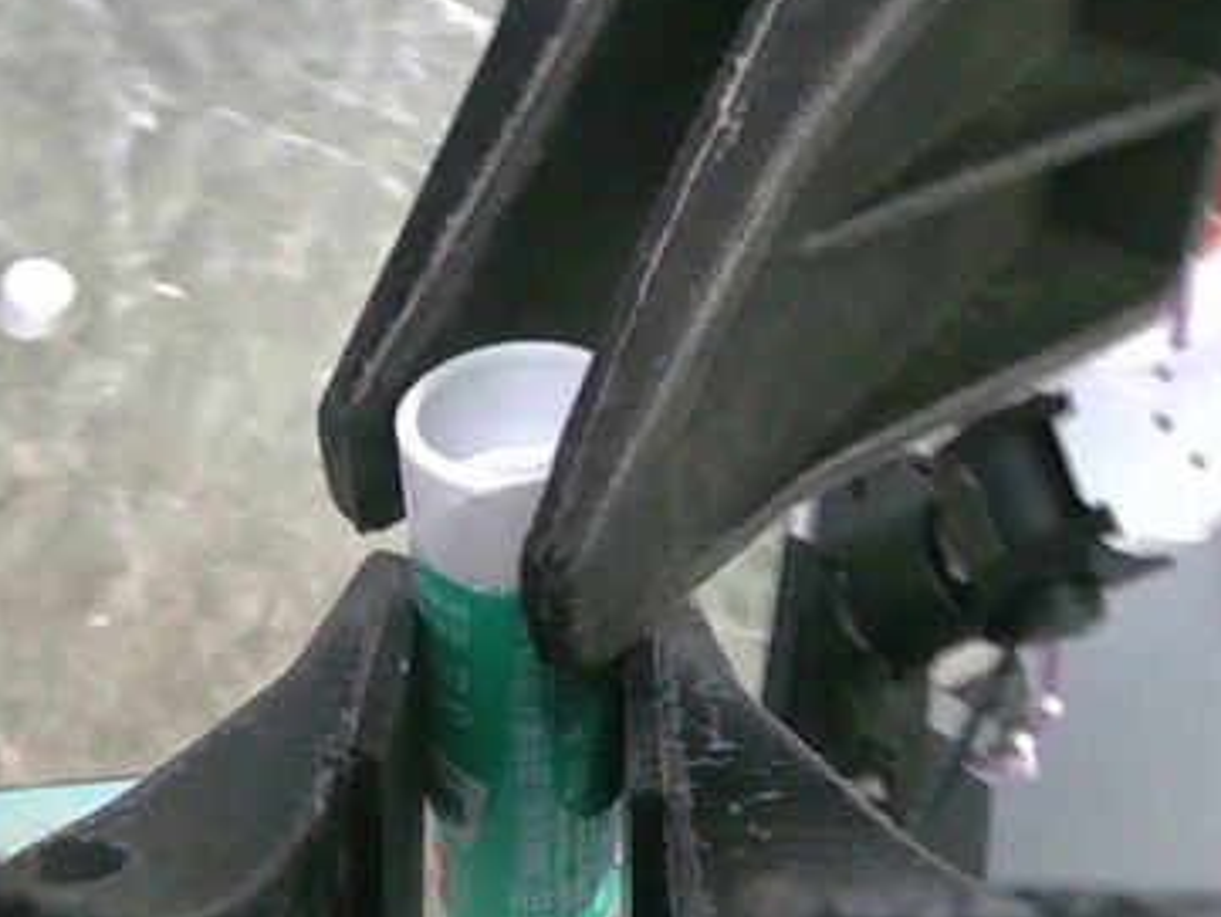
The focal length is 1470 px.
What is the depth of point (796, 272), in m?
0.111
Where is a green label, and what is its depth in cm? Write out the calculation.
Location: (522, 722)
Edges: (435, 762), (620, 750)
Span in the image = √((620 − 435)² + (762 − 750)²) = 185 px
True span ≈ 1.2 cm
Distance = focal length × true span ÷ span in the image = 1470 × 1.2 ÷ 185 = 9.5 cm
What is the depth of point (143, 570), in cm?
47.5
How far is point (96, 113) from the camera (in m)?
0.545
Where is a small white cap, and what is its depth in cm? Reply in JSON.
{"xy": [35, 282], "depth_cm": 47.4}
